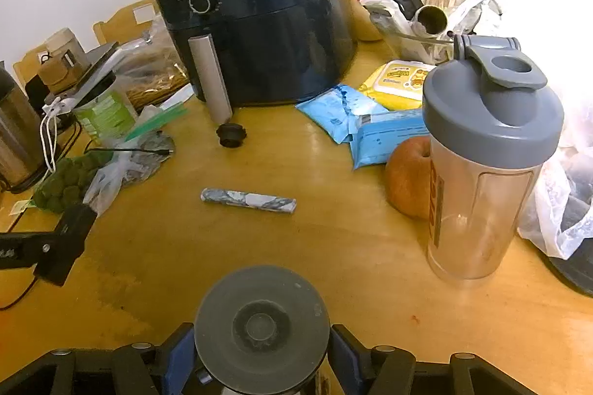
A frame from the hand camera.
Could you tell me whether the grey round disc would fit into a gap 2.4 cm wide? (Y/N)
N
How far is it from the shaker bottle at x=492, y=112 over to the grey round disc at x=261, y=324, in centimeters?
It comes to 15.1 cm.
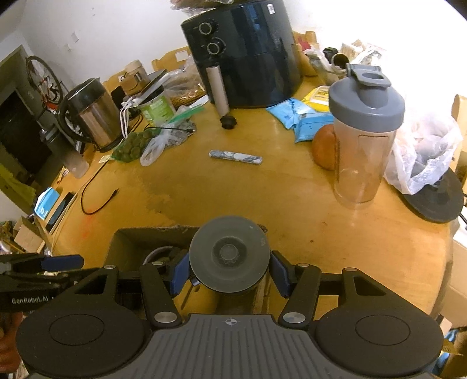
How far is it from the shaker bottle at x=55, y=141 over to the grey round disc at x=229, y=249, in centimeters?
It comes to 72.9 cm.
